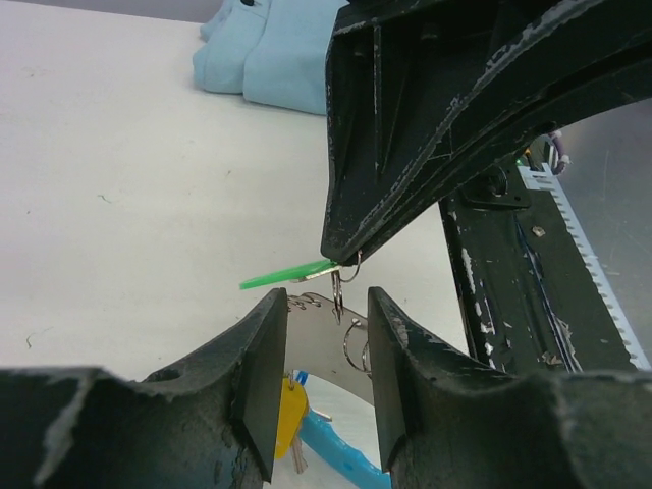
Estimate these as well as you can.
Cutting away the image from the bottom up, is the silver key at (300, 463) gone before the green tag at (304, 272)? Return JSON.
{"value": "yes"}
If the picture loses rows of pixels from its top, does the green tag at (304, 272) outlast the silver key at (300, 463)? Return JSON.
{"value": "no"}
